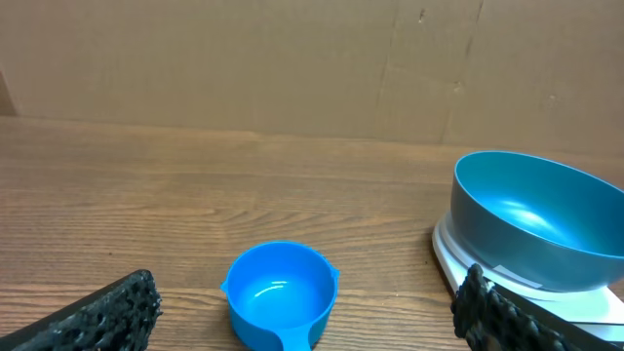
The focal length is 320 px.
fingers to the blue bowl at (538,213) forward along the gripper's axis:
0.233 m
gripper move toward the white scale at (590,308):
0.249 m right, 0.159 m down and 0.131 m forward
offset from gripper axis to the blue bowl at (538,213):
0.257 m right and 0.123 m down
